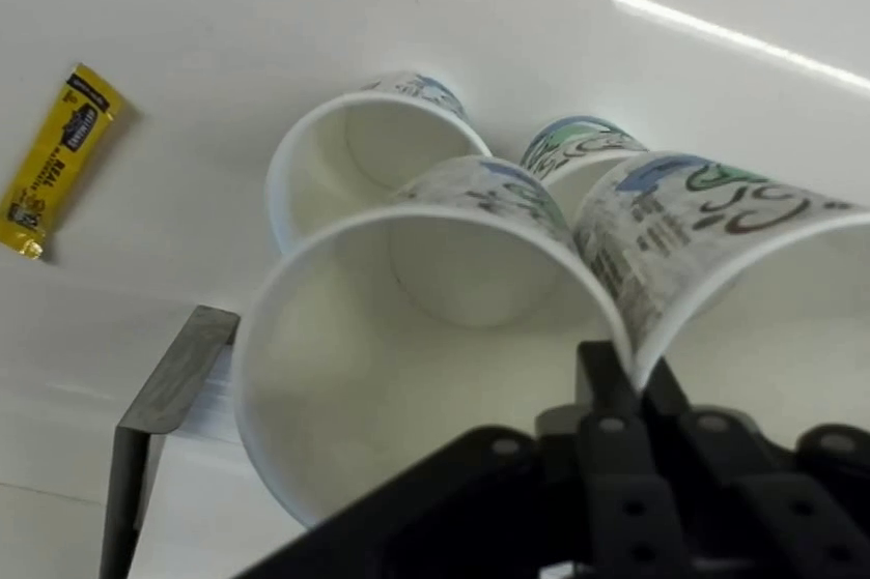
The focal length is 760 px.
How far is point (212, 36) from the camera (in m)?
0.355
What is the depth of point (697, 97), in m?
0.373
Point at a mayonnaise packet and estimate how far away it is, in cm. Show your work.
Location: (87, 107)
Endpoints: (31, 148), (77, 173)
Apparent span = √((77 - 31)² + (173 - 148)²) = 52 px
Actual span ≈ 2.5 cm
Distance from the camera = focal length · actual span / apparent span = 760 · 2.5 / 52 = 36.5 cm
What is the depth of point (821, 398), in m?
0.202
